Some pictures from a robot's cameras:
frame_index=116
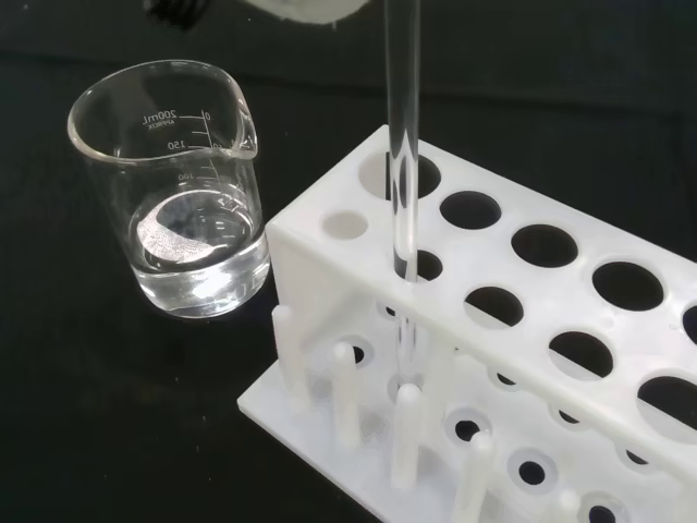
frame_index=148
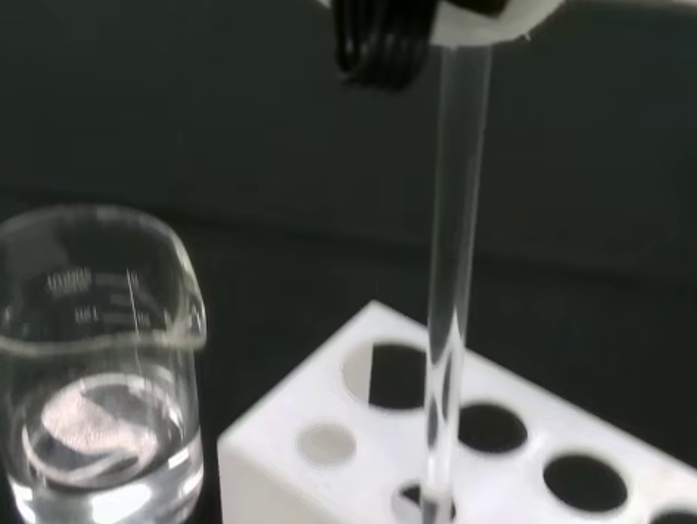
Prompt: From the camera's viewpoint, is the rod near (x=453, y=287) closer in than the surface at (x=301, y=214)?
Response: Yes

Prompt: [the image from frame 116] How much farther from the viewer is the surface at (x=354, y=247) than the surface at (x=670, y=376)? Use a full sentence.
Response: Subtracting the depth of the surface at (x=670, y=376) from that of the surface at (x=354, y=247) gives 0.036 meters.

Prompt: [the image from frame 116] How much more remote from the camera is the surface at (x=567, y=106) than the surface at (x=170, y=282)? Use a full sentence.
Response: Taking the surface at (x=170, y=282) as the reference, the surface at (x=567, y=106) is farther away by 0.117 meters.

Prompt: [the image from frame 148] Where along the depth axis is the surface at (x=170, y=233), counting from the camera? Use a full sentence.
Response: The camera depth at the surface at (x=170, y=233) is 0.283 meters.

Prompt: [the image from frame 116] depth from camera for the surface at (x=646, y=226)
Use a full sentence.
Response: The camera depth at the surface at (x=646, y=226) is 0.345 meters.

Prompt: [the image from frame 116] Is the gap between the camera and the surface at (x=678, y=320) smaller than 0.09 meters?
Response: No

